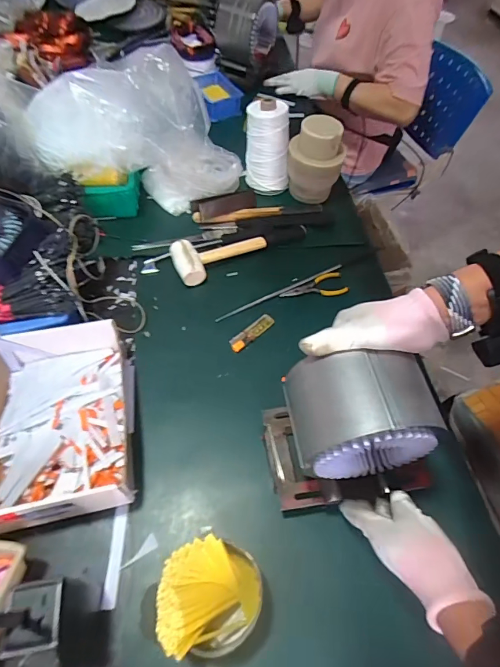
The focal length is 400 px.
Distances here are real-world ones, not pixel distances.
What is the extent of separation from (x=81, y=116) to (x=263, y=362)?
537 millimetres

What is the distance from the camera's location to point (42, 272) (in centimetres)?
58.0

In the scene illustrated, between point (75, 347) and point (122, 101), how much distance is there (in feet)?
1.364

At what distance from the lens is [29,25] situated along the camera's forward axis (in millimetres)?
1237

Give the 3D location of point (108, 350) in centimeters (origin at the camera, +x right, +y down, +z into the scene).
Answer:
(-22.2, 2.7, 63.4)

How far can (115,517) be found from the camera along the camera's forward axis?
51.3 cm

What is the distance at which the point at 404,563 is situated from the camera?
0.379m

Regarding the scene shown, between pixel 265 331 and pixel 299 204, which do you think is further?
pixel 299 204

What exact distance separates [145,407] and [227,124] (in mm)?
779

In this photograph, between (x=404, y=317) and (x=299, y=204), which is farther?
(x=299, y=204)

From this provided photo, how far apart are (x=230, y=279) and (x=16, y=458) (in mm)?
425

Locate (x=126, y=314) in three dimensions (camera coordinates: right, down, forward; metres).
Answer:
(-0.213, -0.032, 0.689)

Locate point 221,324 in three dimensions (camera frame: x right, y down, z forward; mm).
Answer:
(-48, -15, 682)

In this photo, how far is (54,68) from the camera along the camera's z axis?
1006mm

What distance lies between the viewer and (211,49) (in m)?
1.277

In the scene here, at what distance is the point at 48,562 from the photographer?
1.600 ft

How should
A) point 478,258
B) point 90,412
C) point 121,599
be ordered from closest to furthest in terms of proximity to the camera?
1. point 478,258
2. point 121,599
3. point 90,412

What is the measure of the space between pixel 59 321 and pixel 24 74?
65.5cm

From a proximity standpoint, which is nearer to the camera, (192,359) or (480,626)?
(480,626)

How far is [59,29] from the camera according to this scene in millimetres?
1247

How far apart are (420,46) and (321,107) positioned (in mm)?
314

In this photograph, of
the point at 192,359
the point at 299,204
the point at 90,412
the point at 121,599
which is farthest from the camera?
the point at 299,204

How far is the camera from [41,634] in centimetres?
34.8
